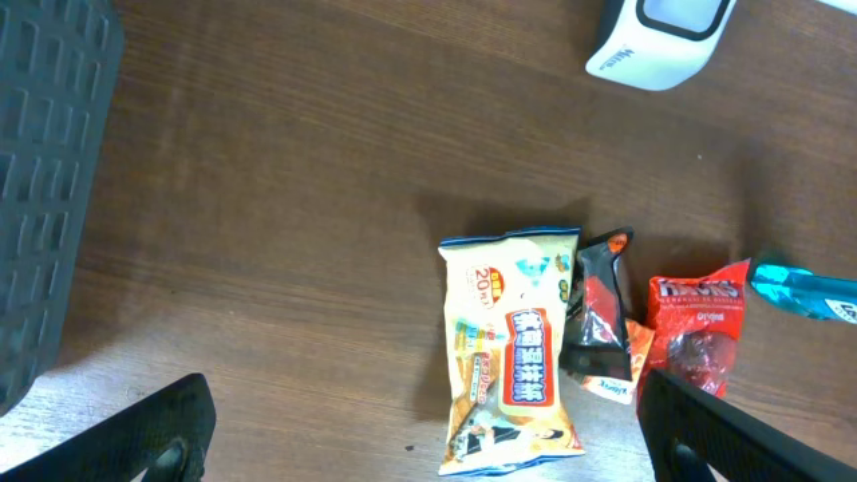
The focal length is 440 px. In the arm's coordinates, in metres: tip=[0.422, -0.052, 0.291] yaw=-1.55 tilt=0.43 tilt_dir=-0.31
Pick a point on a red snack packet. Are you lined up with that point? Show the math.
Red snack packet: at (694, 303)
Where the gripper would land: (379, 262)
Offset right in the image ≈ 0.287 m
Offset up in the image ≈ -0.036 m
Image right, in the arm's axes = (cos(yaw), sin(yaw)) = (cos(-1.55), sin(-1.55)) = (0.021, -1.000)
Image up, in the arm's axes = (-sin(yaw), cos(yaw)) = (1.000, 0.021)
Move = offset right × image right + offset up × image up = 0.287 × (0.021, -1.000) + (-0.036) × (1.000, 0.021) = (-0.030, -0.288) m
Target = tip + move = (0.422, -0.052) + (-0.030, -0.288) = (0.392, -0.340) m
Distance to move = √((-0.030)² + (-0.288)²) = 0.290 m
Lined up (within 0.02 m)? 0.290 ≥ 0.02, so no
